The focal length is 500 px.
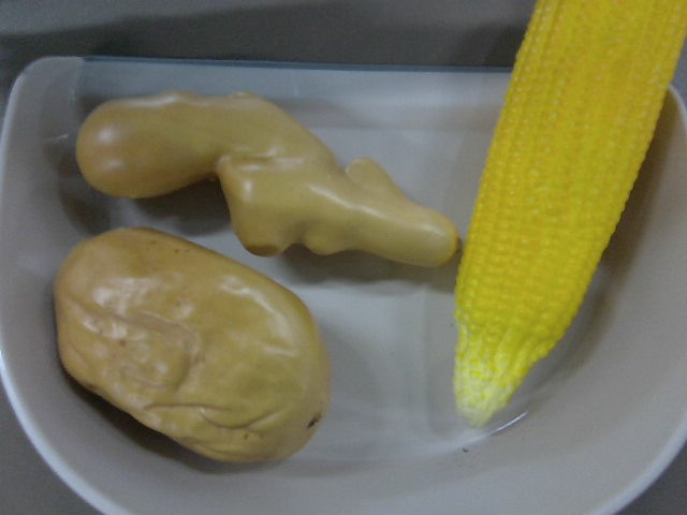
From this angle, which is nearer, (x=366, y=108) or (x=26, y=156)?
(x=26, y=156)

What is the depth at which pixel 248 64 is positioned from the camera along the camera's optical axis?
0.20m

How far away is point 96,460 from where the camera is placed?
0.14 m

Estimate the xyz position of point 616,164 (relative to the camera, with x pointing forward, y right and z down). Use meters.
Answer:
(0.157, 0.086, -0.030)

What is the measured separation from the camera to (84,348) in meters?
0.14

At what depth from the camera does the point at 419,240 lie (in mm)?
177

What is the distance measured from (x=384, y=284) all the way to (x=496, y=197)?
55 mm

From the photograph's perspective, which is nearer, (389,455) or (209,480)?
(209,480)

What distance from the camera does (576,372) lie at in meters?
0.18

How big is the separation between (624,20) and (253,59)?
0.13 m

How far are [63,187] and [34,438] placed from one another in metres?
0.10

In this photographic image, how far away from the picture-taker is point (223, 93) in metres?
0.20

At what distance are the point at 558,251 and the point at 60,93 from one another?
0.19 m

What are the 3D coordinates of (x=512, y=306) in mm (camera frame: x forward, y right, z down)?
(158, 53, 15)

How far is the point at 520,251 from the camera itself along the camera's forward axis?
15.9 centimetres

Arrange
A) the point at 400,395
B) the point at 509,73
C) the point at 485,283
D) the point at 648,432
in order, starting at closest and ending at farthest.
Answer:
the point at 648,432
the point at 485,283
the point at 400,395
the point at 509,73

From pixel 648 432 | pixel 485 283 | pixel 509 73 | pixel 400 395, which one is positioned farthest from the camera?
pixel 509 73

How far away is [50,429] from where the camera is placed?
136 millimetres

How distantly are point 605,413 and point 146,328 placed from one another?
136mm

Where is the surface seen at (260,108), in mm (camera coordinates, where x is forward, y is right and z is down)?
(171, -29, -52)

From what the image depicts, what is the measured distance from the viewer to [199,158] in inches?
6.73

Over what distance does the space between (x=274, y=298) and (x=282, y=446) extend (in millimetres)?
46

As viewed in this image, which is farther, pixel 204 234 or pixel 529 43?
pixel 204 234
